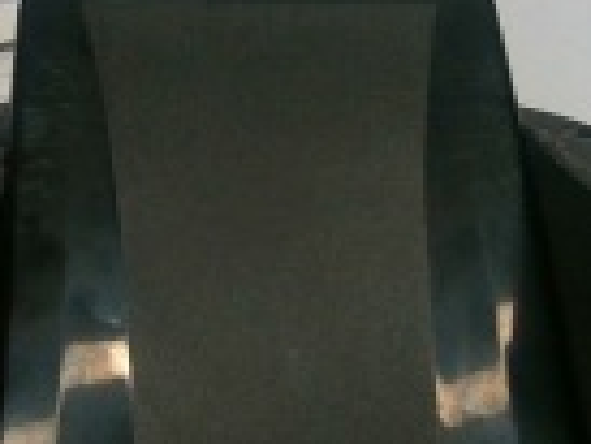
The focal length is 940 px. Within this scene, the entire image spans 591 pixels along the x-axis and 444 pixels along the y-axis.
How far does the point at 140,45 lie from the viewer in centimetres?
8.7

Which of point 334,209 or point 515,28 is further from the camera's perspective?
point 515,28

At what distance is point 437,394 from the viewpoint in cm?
7.7

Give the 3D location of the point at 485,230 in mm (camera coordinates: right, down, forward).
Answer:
(16, 1, 84)

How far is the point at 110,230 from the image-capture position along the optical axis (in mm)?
79

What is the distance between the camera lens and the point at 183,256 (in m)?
0.08

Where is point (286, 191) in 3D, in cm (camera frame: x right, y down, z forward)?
(-0.1, -0.3, 8.3)

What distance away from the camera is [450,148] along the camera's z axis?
0.287 feet

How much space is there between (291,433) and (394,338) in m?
0.01

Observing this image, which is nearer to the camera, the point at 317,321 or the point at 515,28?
the point at 317,321

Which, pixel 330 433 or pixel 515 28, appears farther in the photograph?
pixel 515 28

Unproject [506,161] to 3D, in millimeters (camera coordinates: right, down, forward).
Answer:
(19, -6, 88)

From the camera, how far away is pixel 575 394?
0.267 ft

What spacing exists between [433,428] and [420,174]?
23 millimetres

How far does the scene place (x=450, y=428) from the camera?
7.6 cm

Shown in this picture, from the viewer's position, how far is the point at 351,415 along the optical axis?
0.245ft

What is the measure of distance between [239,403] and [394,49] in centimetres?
3.8

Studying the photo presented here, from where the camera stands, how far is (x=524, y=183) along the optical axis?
8.8cm

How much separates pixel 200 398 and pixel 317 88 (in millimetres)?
31

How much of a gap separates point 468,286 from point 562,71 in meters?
0.06
